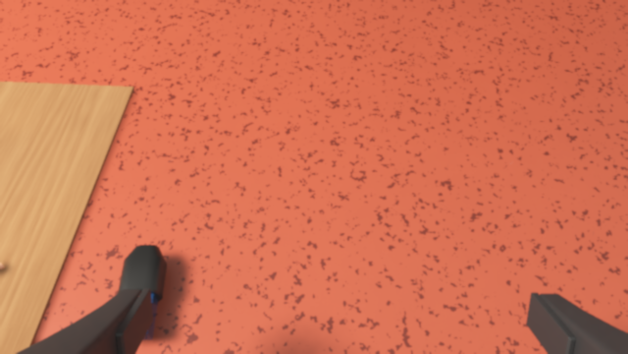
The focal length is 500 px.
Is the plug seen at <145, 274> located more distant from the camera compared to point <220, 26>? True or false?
false
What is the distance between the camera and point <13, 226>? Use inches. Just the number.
8.1
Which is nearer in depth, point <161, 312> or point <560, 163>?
point <161, 312>
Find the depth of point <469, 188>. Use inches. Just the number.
8.7
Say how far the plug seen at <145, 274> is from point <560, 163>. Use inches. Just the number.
7.4
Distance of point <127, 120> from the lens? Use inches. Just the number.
9.7
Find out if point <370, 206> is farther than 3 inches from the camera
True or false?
true
